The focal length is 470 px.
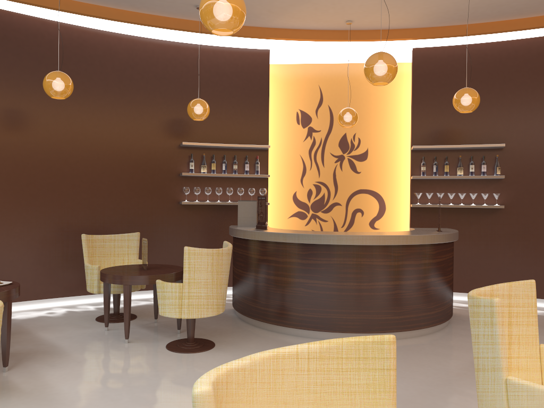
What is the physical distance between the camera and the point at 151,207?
692cm

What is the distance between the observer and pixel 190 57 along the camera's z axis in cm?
711

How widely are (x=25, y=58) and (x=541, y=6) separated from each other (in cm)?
670

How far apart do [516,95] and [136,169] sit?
18.3 feet

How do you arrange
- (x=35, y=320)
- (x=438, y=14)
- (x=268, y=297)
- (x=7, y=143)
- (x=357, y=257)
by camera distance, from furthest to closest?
(x=438, y=14), (x=7, y=143), (x=35, y=320), (x=268, y=297), (x=357, y=257)

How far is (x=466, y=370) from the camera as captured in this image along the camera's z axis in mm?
4043

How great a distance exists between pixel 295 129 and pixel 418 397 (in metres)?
5.41

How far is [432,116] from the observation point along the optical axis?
714 cm

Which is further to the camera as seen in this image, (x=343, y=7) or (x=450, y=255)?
(x=343, y=7)

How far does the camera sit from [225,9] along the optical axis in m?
2.85

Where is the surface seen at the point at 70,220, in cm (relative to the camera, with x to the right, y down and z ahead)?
(-273, 23, 641)

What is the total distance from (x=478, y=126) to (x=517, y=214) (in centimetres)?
139

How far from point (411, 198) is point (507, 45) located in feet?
8.44

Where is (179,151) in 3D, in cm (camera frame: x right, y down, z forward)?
(-139, -79, 707)

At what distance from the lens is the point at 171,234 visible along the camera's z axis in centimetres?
704

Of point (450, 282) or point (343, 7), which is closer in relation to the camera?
point (450, 282)

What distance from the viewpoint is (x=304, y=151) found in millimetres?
8095

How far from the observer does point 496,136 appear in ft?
22.5

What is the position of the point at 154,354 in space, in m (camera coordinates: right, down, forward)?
(-1.09, 1.39, 4.38)

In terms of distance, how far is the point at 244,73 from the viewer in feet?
24.0

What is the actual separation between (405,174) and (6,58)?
20.0 feet

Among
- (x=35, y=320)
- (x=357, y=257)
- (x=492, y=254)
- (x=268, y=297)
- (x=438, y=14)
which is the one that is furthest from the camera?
(x=492, y=254)

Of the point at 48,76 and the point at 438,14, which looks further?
the point at 438,14
